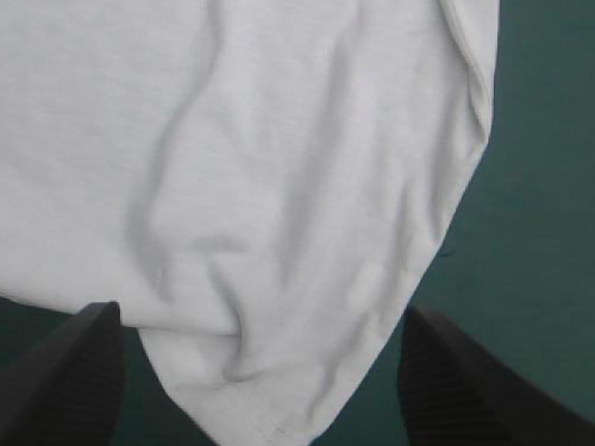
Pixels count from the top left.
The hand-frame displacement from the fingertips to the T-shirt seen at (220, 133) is 2 cm to the left, 1 cm up and 15 cm forward.
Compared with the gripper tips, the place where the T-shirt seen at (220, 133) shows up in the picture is higher.
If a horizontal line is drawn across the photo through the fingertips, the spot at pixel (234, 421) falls below it.
